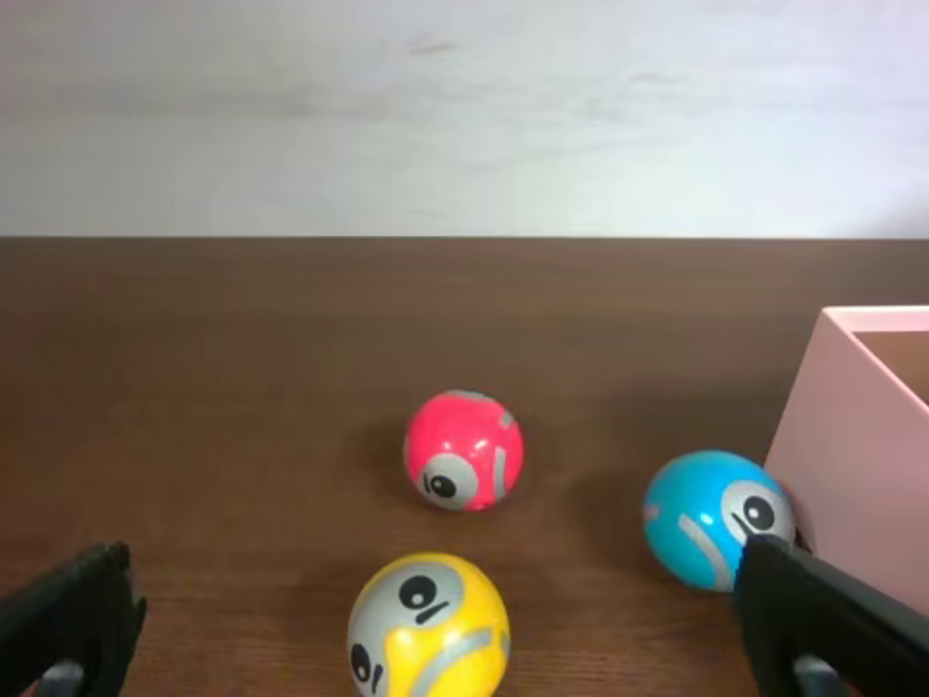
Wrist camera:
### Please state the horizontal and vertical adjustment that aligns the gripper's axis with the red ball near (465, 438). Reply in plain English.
It's 1.0 cm right and 9.3 cm down.

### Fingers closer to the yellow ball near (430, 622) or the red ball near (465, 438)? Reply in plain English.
It would be the yellow ball.

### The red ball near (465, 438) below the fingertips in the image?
No.

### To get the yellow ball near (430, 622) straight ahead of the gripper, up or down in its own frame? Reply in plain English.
Move down.

